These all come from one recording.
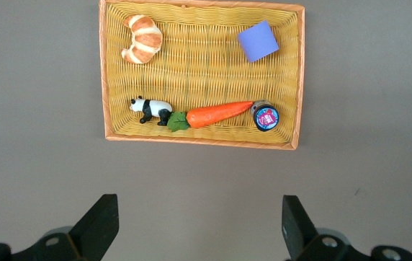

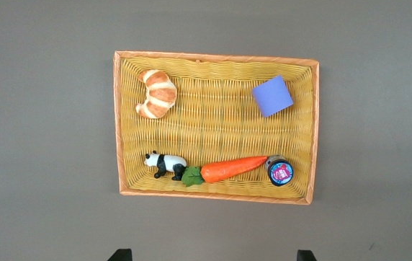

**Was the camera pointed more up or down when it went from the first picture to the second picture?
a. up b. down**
a. up

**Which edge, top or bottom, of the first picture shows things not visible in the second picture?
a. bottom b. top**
a. bottom

